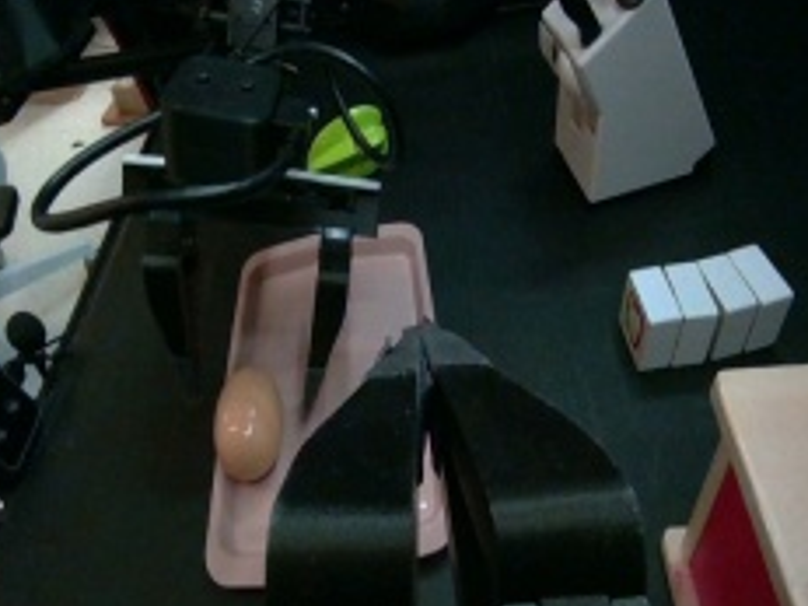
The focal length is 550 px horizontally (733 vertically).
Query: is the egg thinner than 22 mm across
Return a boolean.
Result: False
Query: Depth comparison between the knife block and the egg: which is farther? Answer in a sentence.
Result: Given the knife block and the egg, the farther one from the lens is the knife block.
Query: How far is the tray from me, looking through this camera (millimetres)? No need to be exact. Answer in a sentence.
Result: The camera depth at the tray is 321 mm.
